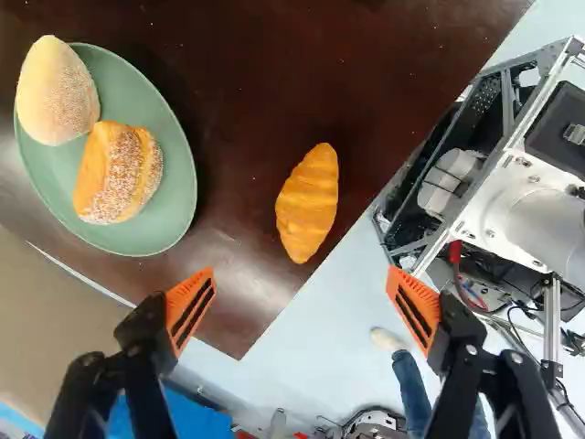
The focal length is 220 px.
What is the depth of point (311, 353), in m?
1.469
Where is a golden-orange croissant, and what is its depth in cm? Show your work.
Position in the image: (305, 206)
Edge pixels: (285, 249), (335, 151)
Span in pixels = √((335 − 285)² + (249 − 151)²) = 110 px
True span ≈ 12.2 cm
Depth = focal length × true span ÷ span in pixels = 220 × 12.2 ÷ 110 = 24.4 cm
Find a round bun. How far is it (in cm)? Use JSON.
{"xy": [121, 168], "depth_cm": 22.1}
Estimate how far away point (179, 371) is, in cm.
175.5
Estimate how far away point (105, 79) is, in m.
0.235
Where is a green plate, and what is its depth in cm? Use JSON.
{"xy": [131, 101], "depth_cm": 24.2}
